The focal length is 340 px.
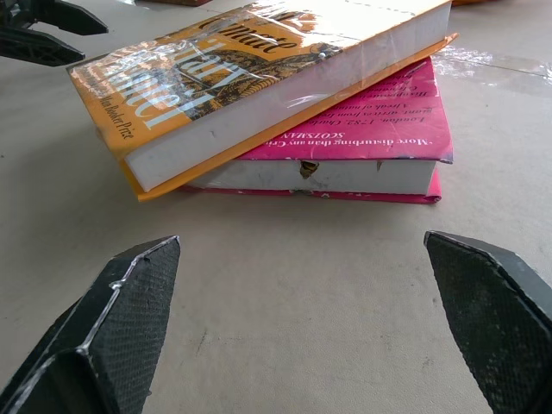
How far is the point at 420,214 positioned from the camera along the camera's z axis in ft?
0.555

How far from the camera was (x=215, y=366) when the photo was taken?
0.133 metres

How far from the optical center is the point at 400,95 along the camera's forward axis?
0.651ft

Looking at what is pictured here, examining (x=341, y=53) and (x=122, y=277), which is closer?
(x=122, y=277)

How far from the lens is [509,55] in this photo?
0.848 ft

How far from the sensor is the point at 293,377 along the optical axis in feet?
0.413

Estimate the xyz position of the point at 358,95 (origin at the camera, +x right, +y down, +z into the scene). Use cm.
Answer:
(5.3, -6.8, 20.6)

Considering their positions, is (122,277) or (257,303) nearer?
(122,277)

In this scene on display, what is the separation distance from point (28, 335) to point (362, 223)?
16.4 centimetres

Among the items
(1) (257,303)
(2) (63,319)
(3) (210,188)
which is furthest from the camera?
(3) (210,188)

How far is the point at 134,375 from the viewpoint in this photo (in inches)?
2.69

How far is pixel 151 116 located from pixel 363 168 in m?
0.108

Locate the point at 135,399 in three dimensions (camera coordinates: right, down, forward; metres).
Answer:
(-0.027, 0.039, 0.068)

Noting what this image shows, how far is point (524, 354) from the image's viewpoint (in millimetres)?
62

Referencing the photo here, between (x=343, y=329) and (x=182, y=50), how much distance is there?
0.668ft

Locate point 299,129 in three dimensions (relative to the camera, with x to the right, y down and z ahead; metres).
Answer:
(0.016, -0.043, 0.190)

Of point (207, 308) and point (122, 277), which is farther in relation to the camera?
point (207, 308)

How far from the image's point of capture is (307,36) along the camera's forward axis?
20.4 centimetres

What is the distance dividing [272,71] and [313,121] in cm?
3.6

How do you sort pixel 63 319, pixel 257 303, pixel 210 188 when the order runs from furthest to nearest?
pixel 210 188
pixel 257 303
pixel 63 319

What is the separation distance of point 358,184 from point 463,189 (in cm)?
5.4

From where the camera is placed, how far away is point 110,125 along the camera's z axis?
6.66 inches

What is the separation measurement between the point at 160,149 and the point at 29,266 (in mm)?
99
